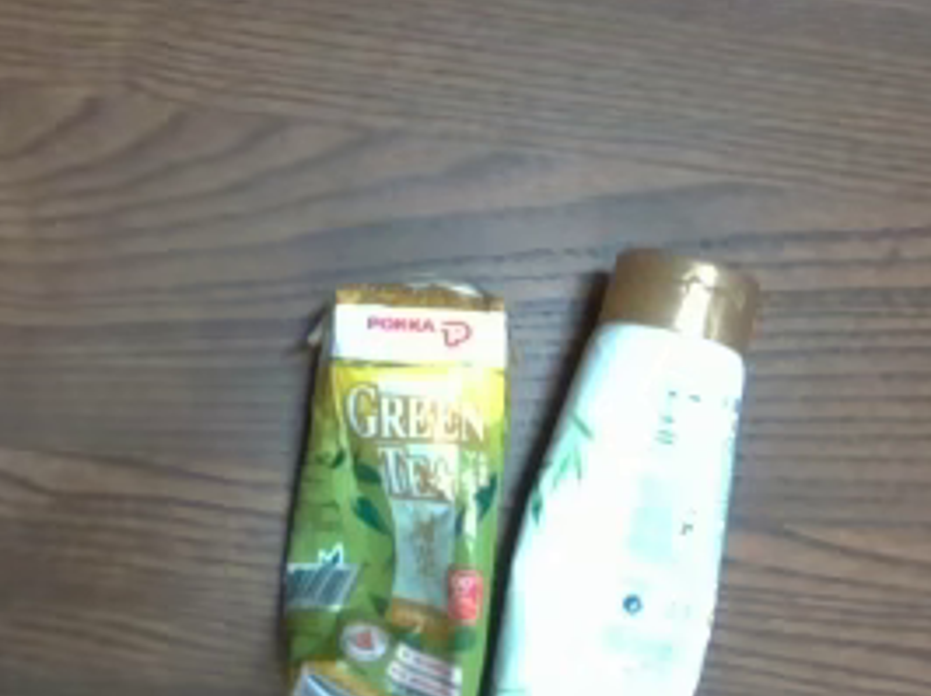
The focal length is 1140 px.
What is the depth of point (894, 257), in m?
0.408
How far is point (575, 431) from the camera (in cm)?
35.9
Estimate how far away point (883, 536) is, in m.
0.398
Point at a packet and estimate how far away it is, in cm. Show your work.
Location: (397, 512)
Edge pixels: (299, 499), (498, 519)
Size in the image = sqrt((498 - 299)**2 + (519 - 499)**2) = 200 px
Physical size ~ 6.4 cm
Distance from the camera = focal length * physical size / size in the image = 1140 * 6.4 / 200 = 36.5 cm
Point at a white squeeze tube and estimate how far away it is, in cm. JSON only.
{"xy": [621, 543], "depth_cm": 35.1}
